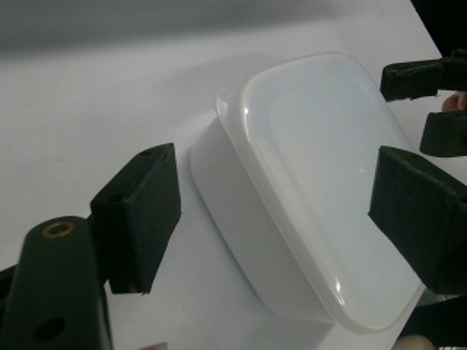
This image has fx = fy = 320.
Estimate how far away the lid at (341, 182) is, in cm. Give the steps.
True size ≈ 12.1 cm
Endpoints: (278, 66), (407, 303)
Size in the image = √((407 - 278)² + (303 - 66)²) = 270 px
Depth = focal length × true size / size in the image = 320 × 12.1 / 270 = 14.3 cm
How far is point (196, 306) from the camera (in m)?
0.154
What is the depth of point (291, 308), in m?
0.153
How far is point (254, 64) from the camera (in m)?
0.233
